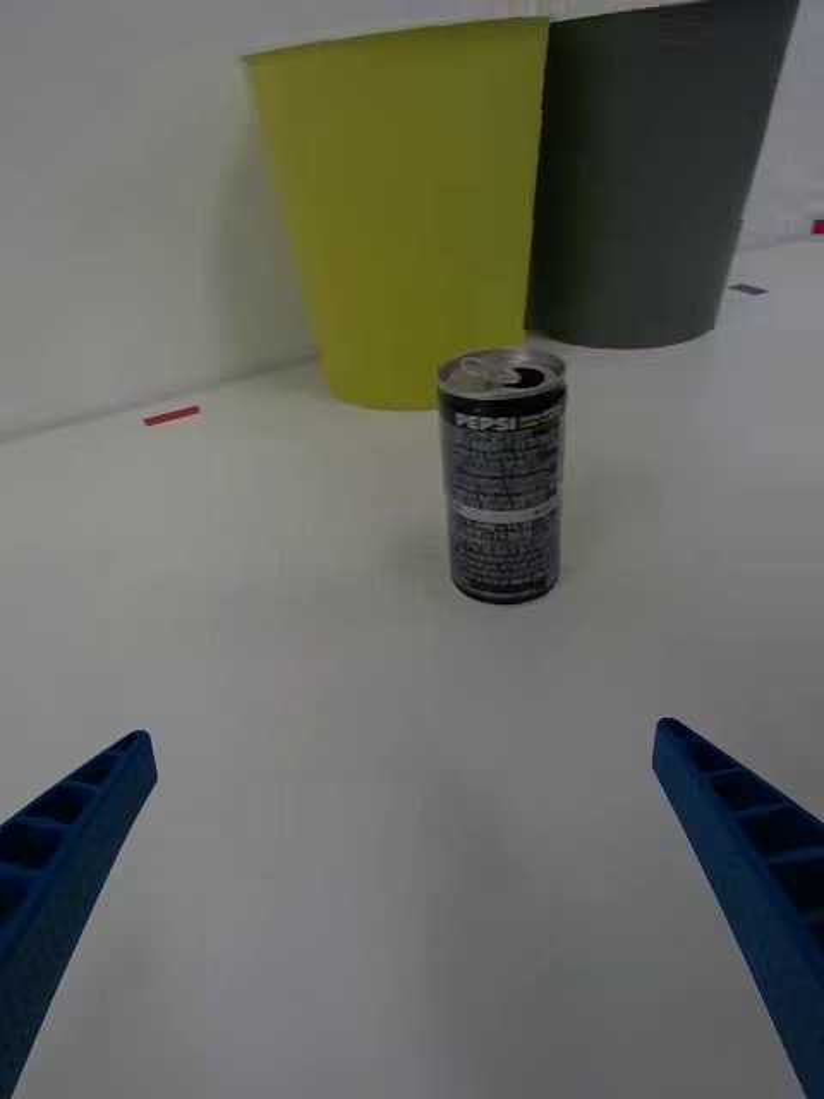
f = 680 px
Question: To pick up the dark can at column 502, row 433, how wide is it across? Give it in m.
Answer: Somewhere near 0.049 meters.

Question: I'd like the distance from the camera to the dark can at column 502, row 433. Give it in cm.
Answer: It's roughly 26.0 centimeters from the lens.

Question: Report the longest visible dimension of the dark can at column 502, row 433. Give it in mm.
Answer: Around 111 millimeters long.

